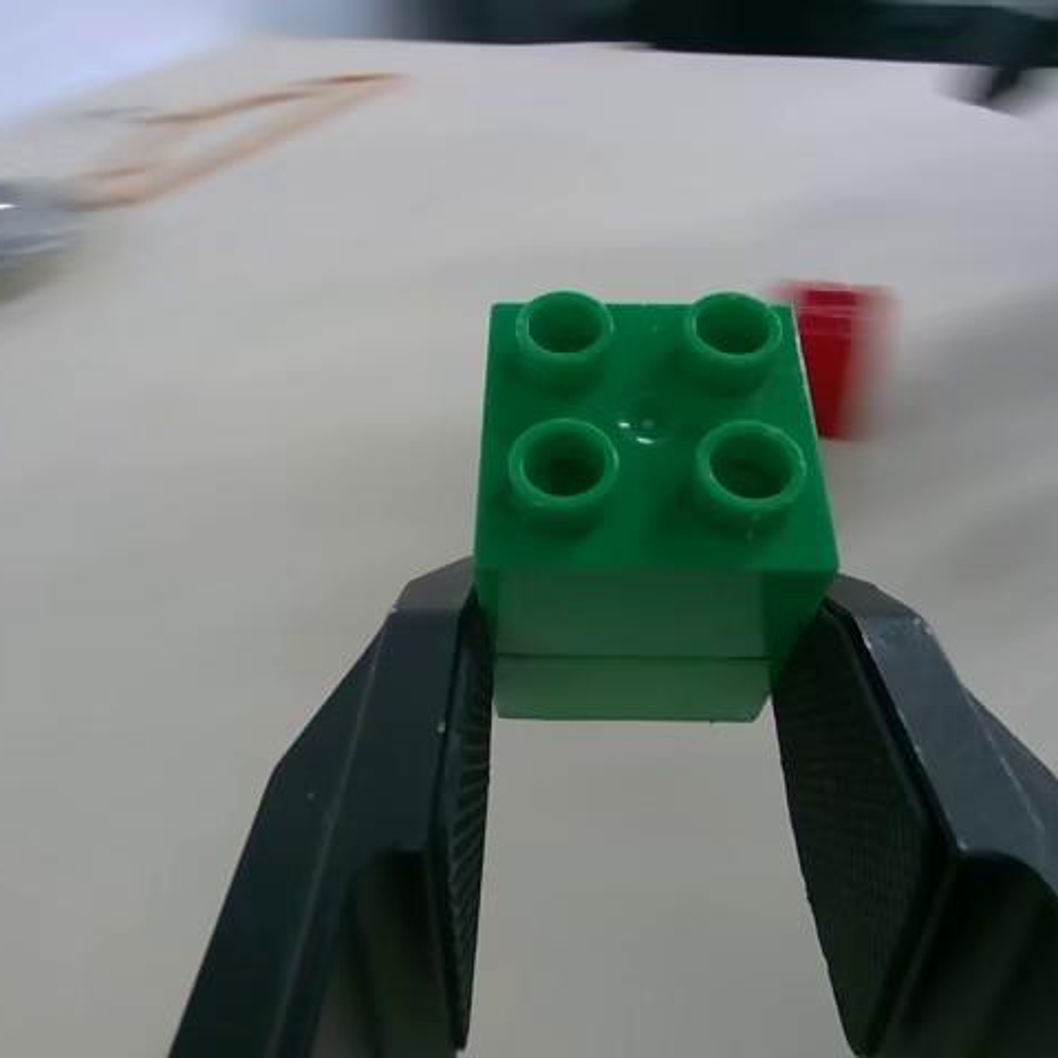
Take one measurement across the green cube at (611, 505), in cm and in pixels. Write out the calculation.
Real size ≈ 3.3 cm
Opposite edges: (477, 504), (830, 509)
Apparent size = sqrt((830 - 477)^2 + (509 - 504)^2) = 353 px
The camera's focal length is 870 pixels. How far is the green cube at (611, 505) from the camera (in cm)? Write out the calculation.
Depth = focal length * real size / apparent size = 870 * 3.3 / 353 = 8.1 cm
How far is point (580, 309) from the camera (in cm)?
9.1
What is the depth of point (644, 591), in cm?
8.2
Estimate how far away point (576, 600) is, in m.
0.08
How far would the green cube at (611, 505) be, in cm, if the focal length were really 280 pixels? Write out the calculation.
Depth = focal length * real size / apparent size = 280 * 3.3 / 353 = 2.6 cm
